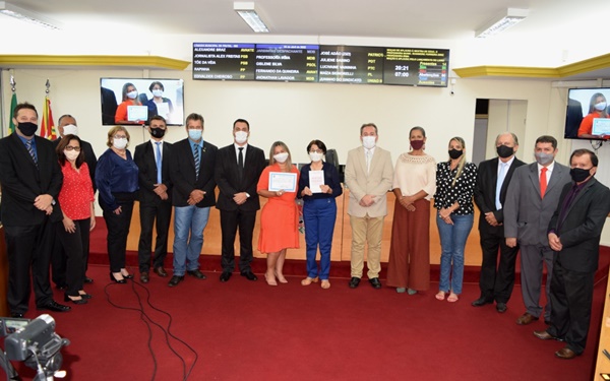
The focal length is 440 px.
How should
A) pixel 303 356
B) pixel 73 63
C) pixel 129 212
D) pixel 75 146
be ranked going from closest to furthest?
pixel 303 356 → pixel 75 146 → pixel 129 212 → pixel 73 63

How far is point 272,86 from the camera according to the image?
7.49 meters

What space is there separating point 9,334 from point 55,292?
3400 millimetres

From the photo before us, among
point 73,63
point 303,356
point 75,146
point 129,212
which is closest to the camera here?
point 303,356

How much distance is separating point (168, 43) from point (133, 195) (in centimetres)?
384

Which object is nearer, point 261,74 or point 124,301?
point 124,301

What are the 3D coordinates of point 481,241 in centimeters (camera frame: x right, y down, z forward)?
(171, 49, 432)

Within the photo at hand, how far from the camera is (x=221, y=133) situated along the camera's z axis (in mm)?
7699

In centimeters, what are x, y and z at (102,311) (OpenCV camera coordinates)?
(-183, 109, 402)

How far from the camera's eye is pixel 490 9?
17.8 feet

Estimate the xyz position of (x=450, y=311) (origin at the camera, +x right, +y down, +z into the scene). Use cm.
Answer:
(138, 115, 422)

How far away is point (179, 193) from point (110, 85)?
144 inches

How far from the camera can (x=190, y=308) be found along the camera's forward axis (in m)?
4.12

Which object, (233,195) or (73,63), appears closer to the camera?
(233,195)

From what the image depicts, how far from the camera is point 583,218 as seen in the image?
10.9ft

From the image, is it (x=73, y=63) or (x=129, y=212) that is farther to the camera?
(x=73, y=63)

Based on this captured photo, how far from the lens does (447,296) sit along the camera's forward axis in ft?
15.1

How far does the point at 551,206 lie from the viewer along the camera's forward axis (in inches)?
146

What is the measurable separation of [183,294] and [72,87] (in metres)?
4.99

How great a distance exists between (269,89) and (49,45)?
380cm

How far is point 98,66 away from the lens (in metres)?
7.15

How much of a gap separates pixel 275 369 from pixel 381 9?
448cm

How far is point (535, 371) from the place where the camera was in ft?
10.5
